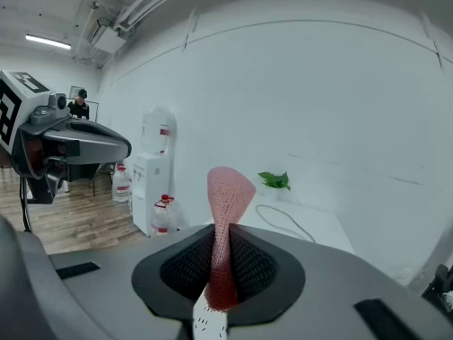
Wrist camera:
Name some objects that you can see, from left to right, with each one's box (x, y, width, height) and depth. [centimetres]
1. clear plastic water jug: [112, 163, 18, 39]; 168.7 cm
2. white water dispenser: [132, 153, 38, 84]; 119.4 cm
3. clear plastic water jug: [141, 107, 31, 48]; 120.6 cm
4. clear plastic water jug: [151, 195, 20, 40]; 111.8 cm
5. green potted plant: [258, 171, 33, 29]; 80.4 cm

